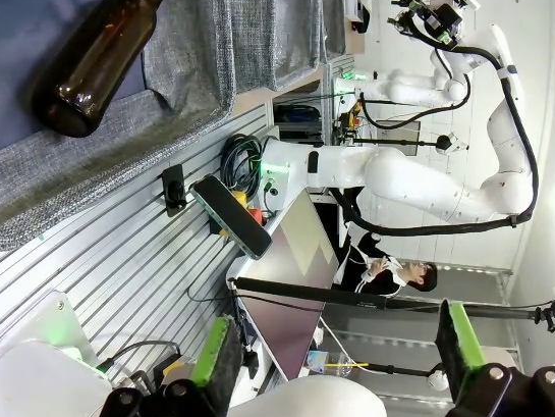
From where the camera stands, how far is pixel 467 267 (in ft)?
11.43

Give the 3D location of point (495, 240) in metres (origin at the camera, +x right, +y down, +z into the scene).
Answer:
(2.188, 0.301, 3.256)

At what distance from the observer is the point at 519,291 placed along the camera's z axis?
3000 millimetres

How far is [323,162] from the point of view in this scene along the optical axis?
922 millimetres

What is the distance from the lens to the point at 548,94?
2.58 m

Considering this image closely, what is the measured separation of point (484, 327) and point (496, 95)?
2083mm

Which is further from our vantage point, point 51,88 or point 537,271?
point 537,271

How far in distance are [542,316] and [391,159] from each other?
49.7cm

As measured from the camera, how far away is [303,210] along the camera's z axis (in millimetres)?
1239

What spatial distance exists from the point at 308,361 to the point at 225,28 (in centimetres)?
121.9

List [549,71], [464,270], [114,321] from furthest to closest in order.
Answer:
[464,270], [549,71], [114,321]

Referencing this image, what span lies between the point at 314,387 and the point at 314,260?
95.1cm

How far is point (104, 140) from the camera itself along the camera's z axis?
11.33 inches

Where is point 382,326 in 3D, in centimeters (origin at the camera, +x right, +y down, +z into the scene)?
(96.0, 107.2, 316.2)

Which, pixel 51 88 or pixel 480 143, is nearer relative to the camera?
pixel 51 88

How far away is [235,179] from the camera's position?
0.84 meters

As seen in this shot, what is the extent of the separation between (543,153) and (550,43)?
1.03 metres

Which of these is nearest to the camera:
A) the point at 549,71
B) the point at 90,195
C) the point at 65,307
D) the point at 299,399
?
the point at 90,195

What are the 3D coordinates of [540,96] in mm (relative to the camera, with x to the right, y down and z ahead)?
(2376, -1034, 2642)

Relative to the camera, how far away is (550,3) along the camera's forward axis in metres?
2.23

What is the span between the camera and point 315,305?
46.89 inches

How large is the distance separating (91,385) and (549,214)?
137.72 inches

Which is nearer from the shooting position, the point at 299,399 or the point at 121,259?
the point at 299,399
